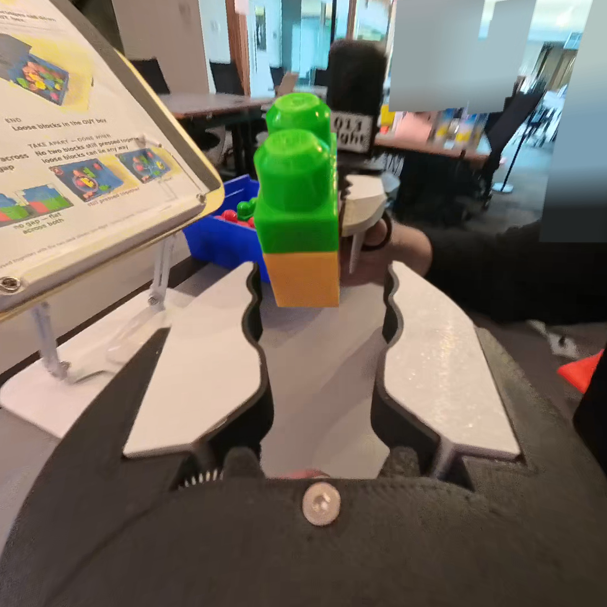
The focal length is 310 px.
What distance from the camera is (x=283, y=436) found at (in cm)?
32.5

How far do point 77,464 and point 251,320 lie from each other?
5.1cm

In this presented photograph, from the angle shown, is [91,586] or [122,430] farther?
[122,430]

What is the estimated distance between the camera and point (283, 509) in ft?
0.165

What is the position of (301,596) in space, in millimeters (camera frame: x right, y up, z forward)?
(0, -38, 42)

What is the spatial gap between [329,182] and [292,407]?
28.8 cm

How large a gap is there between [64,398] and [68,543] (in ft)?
1.219

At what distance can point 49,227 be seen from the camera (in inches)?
10.10

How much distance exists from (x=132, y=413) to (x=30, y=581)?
0.089 ft

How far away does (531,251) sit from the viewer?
36.0 centimetres

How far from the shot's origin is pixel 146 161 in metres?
0.340

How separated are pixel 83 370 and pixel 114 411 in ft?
1.218

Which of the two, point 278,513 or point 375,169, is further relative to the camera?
point 375,169

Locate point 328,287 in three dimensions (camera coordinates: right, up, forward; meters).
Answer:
(0.012, 0.008, 0.141)

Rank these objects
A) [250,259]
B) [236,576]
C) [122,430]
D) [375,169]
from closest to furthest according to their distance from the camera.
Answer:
[236,576] < [122,430] < [375,169] < [250,259]

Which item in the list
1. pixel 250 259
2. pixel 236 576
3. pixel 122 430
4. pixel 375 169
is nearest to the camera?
pixel 236 576

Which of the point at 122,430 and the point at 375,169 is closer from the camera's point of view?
the point at 122,430

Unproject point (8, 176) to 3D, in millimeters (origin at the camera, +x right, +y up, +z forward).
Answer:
(-226, 100, 250)

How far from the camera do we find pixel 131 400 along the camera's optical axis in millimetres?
73

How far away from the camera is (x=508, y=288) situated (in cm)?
38.3

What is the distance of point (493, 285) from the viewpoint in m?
0.390

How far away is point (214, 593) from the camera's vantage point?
0.043 meters

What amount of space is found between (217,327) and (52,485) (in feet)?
0.150
